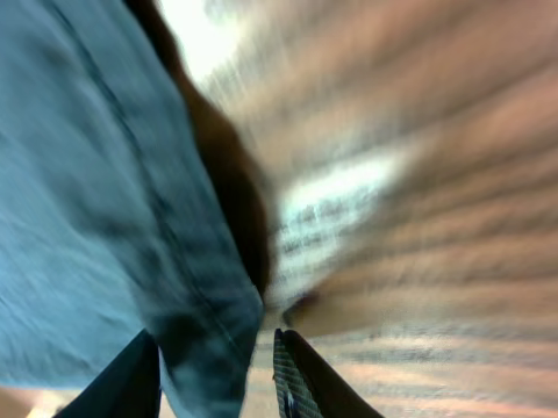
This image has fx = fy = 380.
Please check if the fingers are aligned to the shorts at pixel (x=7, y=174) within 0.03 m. No.
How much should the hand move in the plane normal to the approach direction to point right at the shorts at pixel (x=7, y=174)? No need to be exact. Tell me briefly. You'd move 0.06 m left and 0.04 m up.
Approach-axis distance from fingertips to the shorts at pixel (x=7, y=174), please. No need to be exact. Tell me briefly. Approx. 0.02 m.
